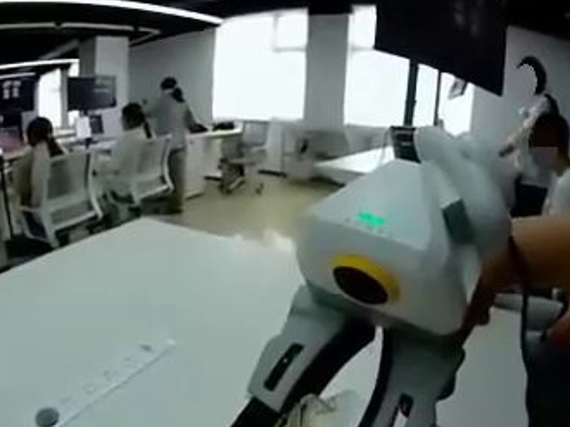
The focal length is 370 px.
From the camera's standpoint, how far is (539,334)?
0.88 meters

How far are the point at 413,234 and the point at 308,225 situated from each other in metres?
0.04

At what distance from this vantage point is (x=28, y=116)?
8.984 ft

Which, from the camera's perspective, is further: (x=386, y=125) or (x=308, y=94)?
(x=308, y=94)

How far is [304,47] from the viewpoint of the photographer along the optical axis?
5151 millimetres

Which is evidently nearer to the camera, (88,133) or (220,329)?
(220,329)

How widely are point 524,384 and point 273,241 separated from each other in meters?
2.80

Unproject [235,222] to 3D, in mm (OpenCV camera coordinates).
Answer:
(-499, 83, 3702)

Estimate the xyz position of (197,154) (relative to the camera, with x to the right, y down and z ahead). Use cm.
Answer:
(-110.1, -76.2, 453.3)

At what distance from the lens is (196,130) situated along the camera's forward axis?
189.58 inches

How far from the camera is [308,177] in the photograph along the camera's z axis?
5.42 metres

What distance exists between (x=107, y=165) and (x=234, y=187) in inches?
84.28

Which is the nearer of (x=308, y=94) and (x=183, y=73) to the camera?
(x=308, y=94)

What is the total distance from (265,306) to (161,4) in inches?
200.26

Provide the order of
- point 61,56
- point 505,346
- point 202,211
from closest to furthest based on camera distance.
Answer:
1. point 505,346
2. point 202,211
3. point 61,56

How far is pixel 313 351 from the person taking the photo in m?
0.17

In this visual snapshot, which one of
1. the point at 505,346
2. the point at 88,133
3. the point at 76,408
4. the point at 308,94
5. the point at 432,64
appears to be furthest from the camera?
the point at 308,94

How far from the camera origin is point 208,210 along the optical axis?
406.9 cm

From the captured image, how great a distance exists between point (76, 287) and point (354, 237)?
0.81 m

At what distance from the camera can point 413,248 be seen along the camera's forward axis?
113 millimetres

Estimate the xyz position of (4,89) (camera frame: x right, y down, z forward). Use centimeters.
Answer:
(-241.4, -118.7, 235.7)

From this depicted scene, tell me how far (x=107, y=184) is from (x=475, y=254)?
333.0 centimetres

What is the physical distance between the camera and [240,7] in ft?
17.48
